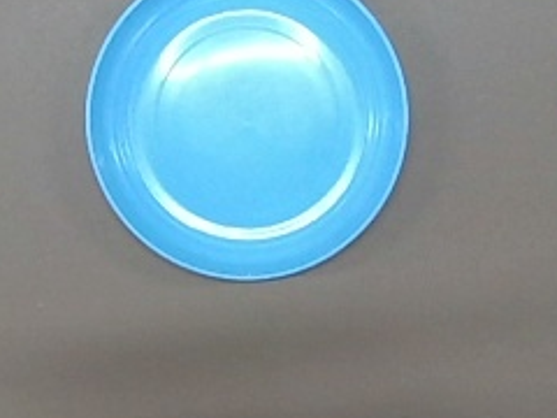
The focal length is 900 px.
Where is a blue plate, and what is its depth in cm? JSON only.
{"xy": [249, 89], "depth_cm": 56.7}
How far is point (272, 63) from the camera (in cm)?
56.4
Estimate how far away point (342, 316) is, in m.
0.588
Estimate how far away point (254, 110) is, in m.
0.568
